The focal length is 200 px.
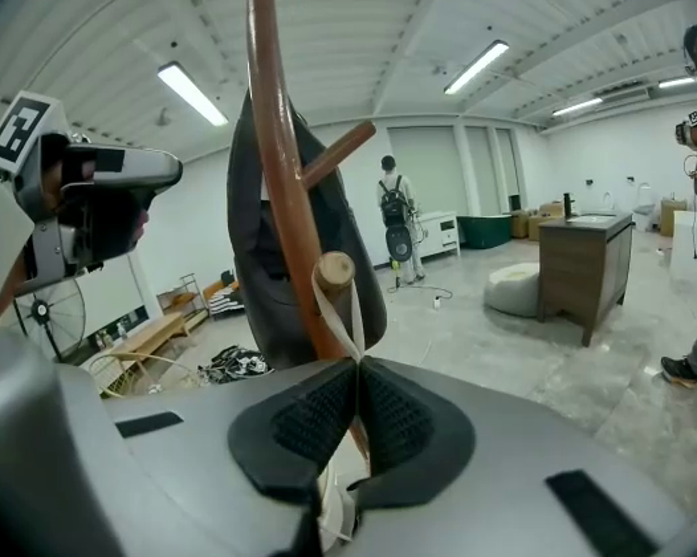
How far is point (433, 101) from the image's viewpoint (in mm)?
3039

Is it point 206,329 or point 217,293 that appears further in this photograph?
point 217,293

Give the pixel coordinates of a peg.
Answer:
(335, 271)

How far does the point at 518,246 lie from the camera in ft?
10.91

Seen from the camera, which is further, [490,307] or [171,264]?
[171,264]

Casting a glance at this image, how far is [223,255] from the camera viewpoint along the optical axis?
12.362 feet

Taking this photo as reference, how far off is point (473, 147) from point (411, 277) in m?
3.99

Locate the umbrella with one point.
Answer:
(248, 235)

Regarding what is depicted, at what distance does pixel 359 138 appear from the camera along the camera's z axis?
16.7cm

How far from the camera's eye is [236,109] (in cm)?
227.0

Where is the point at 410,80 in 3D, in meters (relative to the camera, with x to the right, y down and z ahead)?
(0.996, -3.234, 2.296)

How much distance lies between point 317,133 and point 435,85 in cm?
240.0

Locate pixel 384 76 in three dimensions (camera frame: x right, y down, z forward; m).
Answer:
(0.526, -3.024, 2.123)

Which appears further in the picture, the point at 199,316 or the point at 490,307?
the point at 199,316

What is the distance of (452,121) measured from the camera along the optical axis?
357.4 centimetres

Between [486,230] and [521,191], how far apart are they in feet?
9.09

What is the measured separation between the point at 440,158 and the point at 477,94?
1637mm

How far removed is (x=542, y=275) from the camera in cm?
124.3

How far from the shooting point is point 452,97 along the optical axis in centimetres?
286.9
